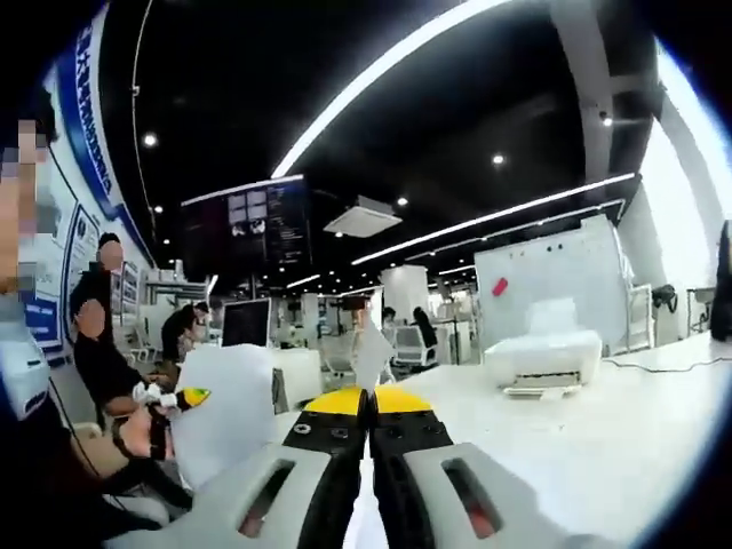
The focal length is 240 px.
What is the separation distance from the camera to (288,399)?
1.924m

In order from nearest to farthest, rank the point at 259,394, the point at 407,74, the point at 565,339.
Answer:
the point at 259,394 → the point at 565,339 → the point at 407,74

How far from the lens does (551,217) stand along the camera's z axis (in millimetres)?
3673

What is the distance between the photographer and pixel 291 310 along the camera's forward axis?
15.747 ft

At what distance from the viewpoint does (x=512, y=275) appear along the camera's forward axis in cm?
115.1

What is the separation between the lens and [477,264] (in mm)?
1323

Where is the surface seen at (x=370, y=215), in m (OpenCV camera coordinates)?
(0.047, -0.911, 3.450)

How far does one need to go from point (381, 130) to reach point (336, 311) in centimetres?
354.7

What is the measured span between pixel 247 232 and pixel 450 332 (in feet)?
11.828

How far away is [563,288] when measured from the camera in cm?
91.8

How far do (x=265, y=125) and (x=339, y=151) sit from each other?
925mm

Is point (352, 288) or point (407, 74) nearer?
point (407, 74)

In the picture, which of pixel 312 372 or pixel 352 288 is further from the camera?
pixel 352 288

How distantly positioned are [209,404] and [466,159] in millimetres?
3296

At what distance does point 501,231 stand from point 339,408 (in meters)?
5.533

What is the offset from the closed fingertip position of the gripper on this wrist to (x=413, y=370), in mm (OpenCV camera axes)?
(667, 1287, 3154)

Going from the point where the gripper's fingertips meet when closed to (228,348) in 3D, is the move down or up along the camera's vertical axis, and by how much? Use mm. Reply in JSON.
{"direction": "down", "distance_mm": 58}

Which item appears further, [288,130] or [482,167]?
[482,167]

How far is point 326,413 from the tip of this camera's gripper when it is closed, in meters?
0.052

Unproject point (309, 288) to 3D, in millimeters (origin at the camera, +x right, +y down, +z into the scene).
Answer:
(-1239, 239, 5105)

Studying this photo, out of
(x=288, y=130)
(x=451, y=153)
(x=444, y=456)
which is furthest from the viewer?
(x=451, y=153)

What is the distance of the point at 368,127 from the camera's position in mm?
2185

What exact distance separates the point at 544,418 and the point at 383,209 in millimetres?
3438

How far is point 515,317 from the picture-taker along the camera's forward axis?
111.2cm

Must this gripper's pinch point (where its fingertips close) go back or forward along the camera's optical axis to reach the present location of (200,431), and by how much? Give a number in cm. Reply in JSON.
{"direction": "forward", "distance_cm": 11.3}

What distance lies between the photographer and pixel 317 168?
2.815 m

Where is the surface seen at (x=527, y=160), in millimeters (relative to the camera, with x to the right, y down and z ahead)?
(2186, -1591, 2445)
